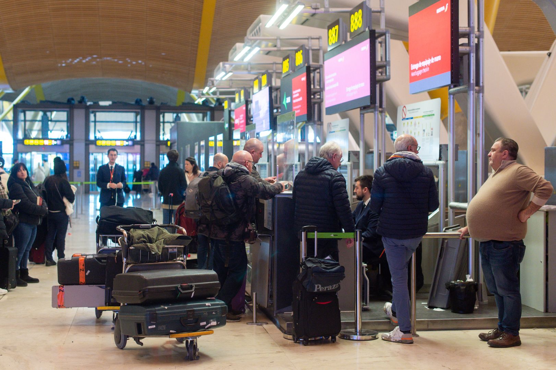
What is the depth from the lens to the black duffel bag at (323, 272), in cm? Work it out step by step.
Edges: (298, 275), (344, 275)
Physical size across the view ≈ 35.0 cm
Size in the image = 344 - 298 = 46 px
Focal length ≈ 600 px
Depth = focal length · physical size / size in the image = 600 · 35.0 / 46 = 456.5 cm
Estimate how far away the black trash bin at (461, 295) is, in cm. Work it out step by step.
Edges: (461, 280), (461, 313)
Physical size across the view ≈ 29.4 cm
Size in the image = 313 - 280 = 33 px
Depth = focal length · physical size / size in the image = 600 · 29.4 / 33 = 534.5 cm
